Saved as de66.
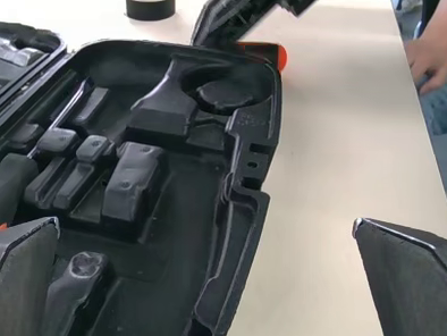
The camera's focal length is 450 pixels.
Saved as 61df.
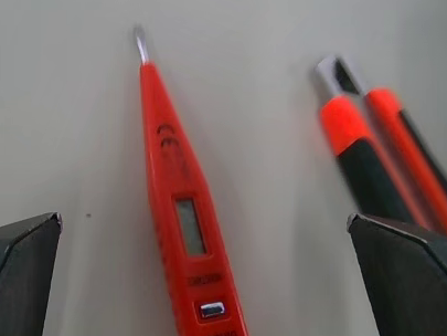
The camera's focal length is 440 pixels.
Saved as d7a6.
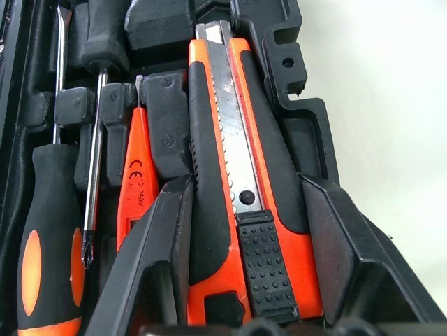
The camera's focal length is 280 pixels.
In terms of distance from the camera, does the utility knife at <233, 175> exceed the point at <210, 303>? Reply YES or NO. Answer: YES.
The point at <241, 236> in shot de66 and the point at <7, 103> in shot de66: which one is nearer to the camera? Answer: Should be the point at <241, 236> in shot de66.
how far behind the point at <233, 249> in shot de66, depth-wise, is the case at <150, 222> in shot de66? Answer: 3.0 cm behind.
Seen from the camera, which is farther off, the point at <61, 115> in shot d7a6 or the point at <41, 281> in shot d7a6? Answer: The farther one is the point at <61, 115> in shot d7a6.
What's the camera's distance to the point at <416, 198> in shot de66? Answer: I'd estimate 24.4 cm.
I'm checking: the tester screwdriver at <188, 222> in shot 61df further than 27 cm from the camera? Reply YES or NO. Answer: NO.
